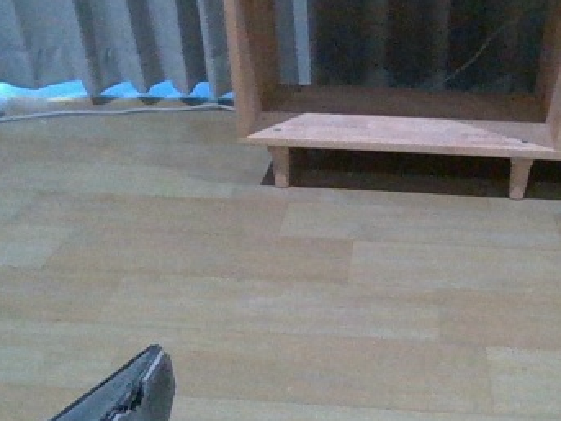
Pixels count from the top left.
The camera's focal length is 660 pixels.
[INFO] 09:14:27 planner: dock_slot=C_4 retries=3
Which has the larger depth value, the surface at (157,5) or the shelf at pixel (414,131)?
=> surface at (157,5)
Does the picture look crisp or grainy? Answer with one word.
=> Grainy
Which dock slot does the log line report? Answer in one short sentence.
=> The dock slot in the log line is C_4.
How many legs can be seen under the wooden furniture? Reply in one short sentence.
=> Two legs can be seen under it.
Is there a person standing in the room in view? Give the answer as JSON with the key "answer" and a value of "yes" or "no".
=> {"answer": "no"}
